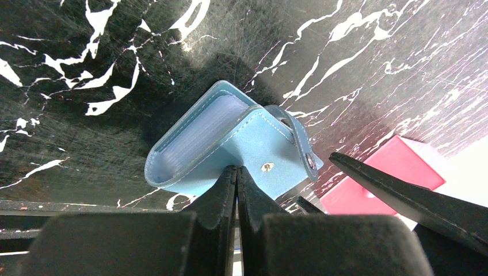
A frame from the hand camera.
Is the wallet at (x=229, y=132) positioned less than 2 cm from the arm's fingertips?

no

